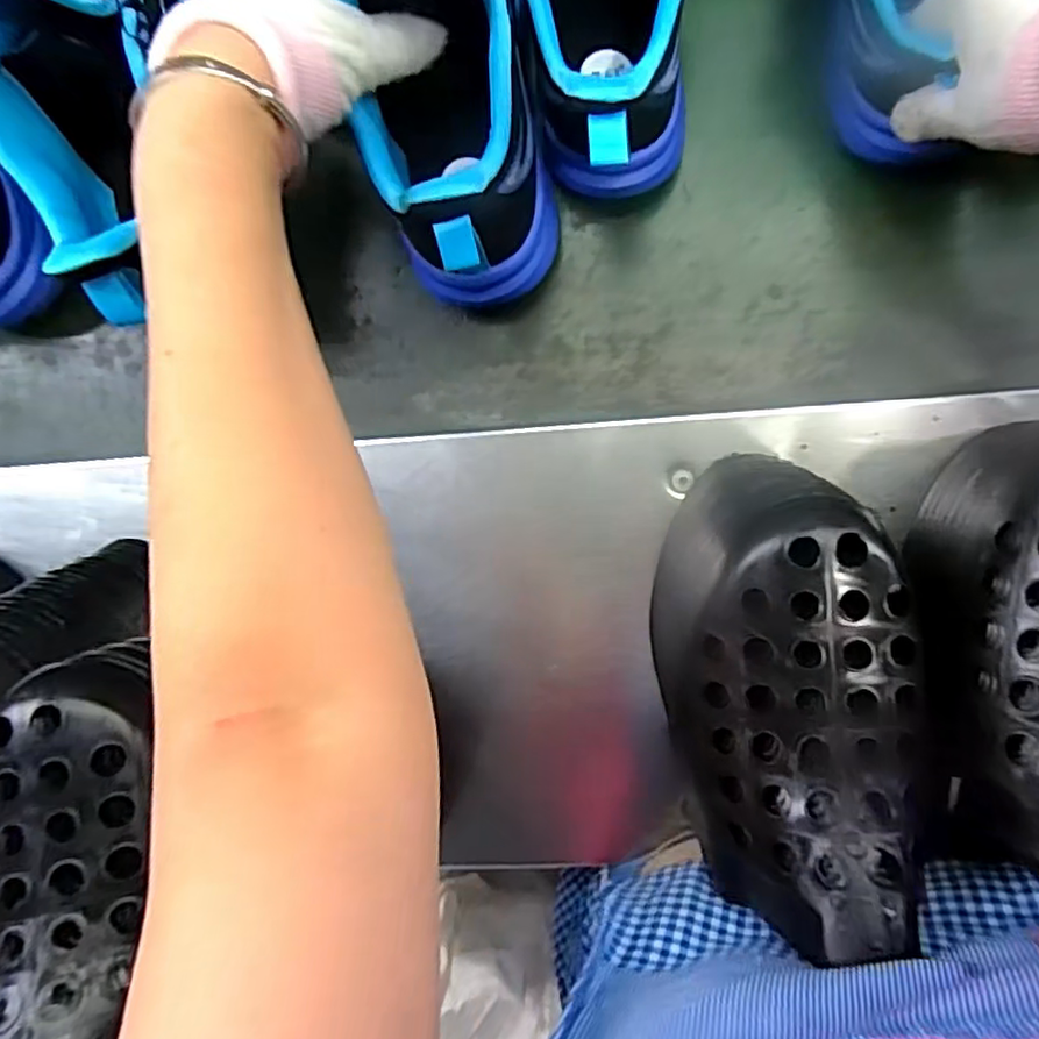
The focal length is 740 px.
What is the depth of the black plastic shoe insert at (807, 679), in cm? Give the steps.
Edges: (778, 458), (804, 958)
Real size ≈ 16.6 cm
Apparent size = √((804 - 778)² + (958 - 458)²) = 501 px
Distance from the camera = focal length · real size / apparent size = 740 · 16.6 / 501 = 24.5 cm
